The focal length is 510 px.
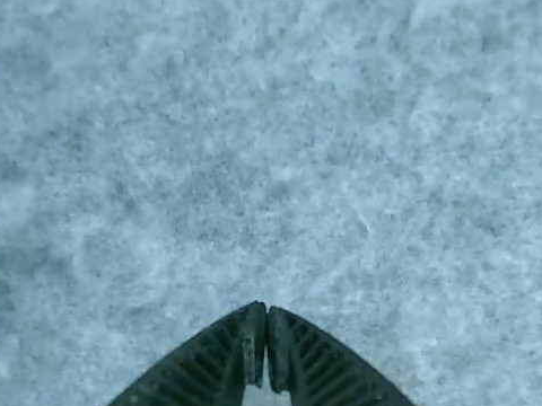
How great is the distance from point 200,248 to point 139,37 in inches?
2.06

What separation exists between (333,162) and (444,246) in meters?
0.034

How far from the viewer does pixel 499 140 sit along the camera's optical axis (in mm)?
117

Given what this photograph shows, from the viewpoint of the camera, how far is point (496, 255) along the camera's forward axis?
121 millimetres

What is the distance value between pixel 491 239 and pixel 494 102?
0.033m

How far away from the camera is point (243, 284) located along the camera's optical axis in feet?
0.428

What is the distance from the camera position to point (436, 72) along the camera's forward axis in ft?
0.383

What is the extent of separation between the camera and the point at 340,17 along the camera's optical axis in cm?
11.8

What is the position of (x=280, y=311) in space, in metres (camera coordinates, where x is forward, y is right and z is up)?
(0.124, 0.002, -0.027)

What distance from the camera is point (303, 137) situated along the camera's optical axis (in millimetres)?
123

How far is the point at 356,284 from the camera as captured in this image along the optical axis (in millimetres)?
127

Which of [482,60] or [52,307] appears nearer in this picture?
[482,60]

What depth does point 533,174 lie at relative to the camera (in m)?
0.117

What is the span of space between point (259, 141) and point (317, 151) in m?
0.014

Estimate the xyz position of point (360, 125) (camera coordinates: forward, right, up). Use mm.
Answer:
(121, 21, 18)

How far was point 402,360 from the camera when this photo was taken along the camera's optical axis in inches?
5.07

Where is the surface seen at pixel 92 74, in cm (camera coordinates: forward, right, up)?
(12.7, -4.3, 3.1)

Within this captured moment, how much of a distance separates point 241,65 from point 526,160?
7.1 cm

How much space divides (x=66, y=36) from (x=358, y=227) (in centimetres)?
8.3

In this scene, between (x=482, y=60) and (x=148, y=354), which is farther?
(x=148, y=354)
